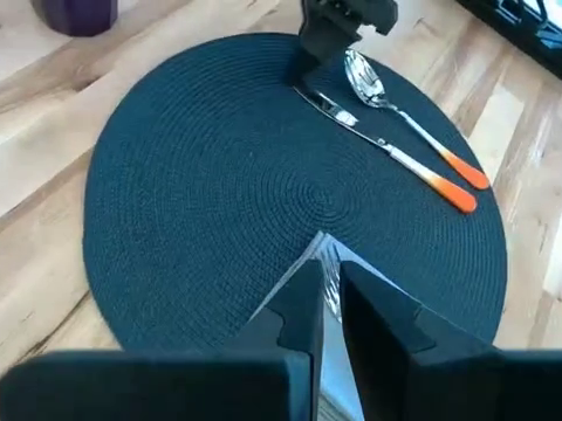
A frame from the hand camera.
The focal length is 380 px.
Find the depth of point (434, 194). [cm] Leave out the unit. 38.2
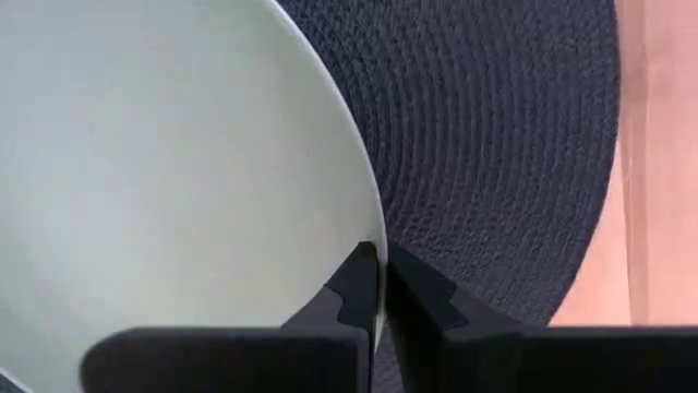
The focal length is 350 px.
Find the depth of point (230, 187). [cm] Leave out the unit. 14.0
